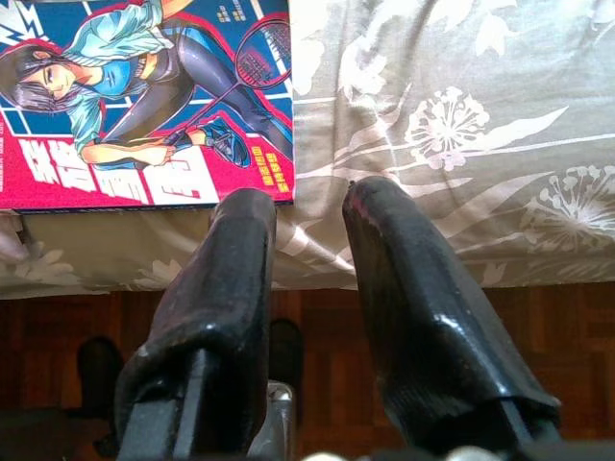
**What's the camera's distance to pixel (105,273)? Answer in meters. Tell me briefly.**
Close to 0.330 metres.

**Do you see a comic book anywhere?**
yes

